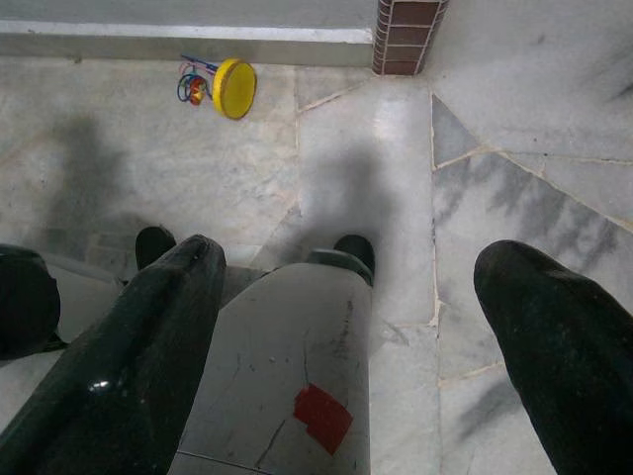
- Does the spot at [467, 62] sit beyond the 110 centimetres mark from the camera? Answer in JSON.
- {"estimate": false}
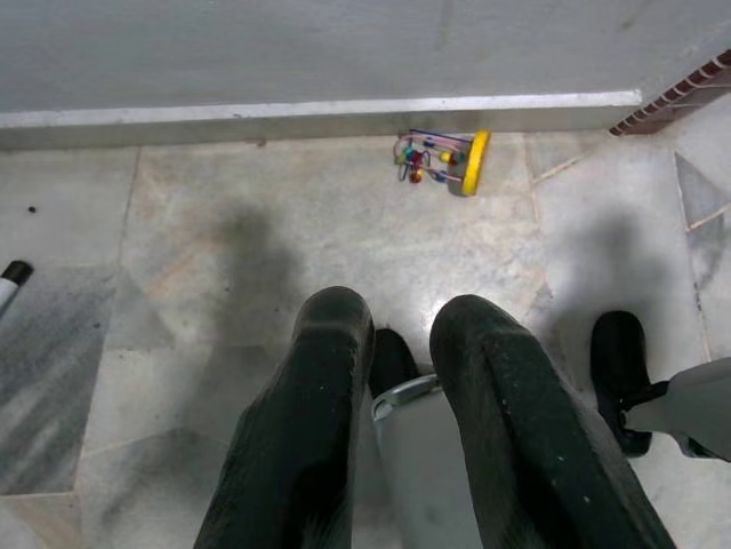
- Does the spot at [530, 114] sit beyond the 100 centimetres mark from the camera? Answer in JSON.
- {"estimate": false}
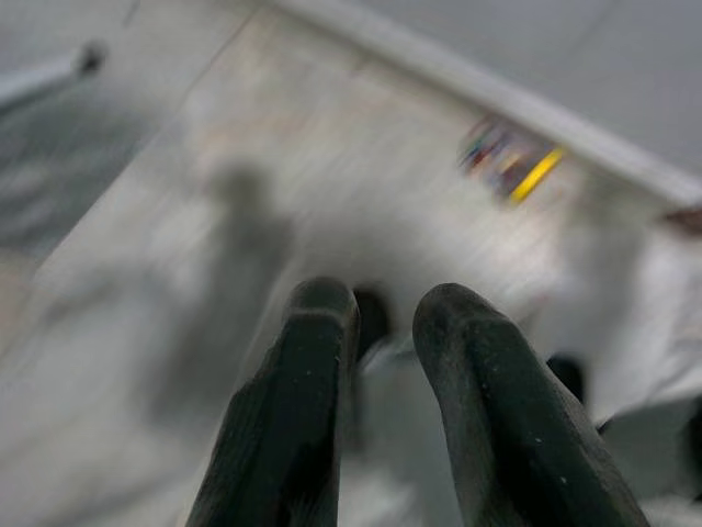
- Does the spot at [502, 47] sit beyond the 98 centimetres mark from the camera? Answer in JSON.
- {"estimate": false}
